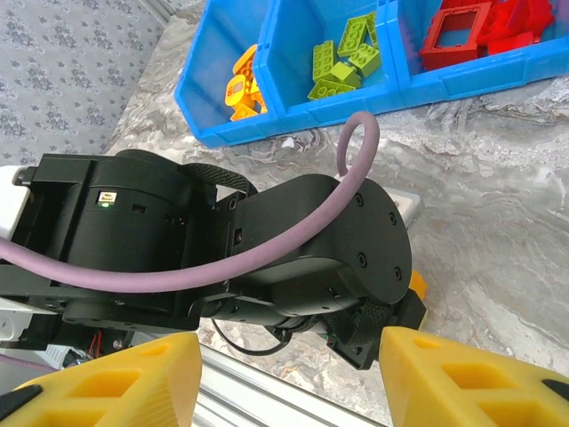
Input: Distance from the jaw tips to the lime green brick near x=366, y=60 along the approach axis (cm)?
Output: about 42.2 centimetres
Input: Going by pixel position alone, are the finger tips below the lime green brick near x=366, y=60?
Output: yes
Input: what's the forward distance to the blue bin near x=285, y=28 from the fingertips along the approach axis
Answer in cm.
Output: about 43.3 centimetres
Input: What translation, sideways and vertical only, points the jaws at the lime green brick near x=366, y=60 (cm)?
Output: 10.6 centimetres right / 6.1 centimetres up
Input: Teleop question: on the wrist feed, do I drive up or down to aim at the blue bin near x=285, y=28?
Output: up
